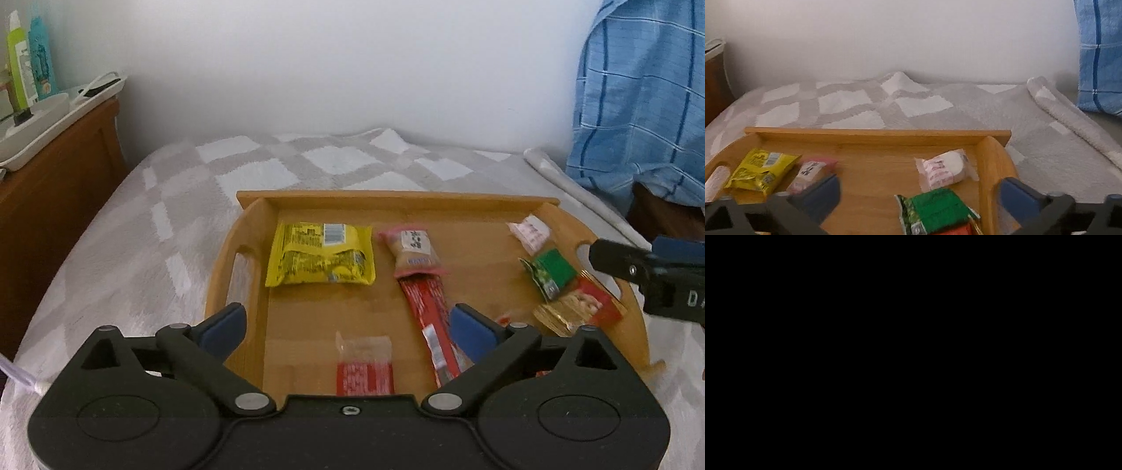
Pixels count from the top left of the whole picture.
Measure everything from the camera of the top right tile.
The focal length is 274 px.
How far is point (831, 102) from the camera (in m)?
0.470
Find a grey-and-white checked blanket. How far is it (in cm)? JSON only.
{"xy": [851, 105], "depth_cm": 45.5}
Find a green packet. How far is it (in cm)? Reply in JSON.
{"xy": [936, 209], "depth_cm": 22.3}
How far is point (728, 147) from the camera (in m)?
0.298
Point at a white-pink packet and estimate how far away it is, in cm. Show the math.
Position in the image: (943, 171)
Edge pixels: (919, 175), (970, 163)
Apparent size = √((970 - 919)² + (175 - 163)²) = 52 px
Real size ≈ 5.4 cm
Distance from the camera = focal length · real size / apparent size = 274 · 5.4 / 52 = 28.5 cm
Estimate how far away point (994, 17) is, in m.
0.467
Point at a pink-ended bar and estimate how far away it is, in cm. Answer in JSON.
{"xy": [809, 171], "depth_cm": 26.4}
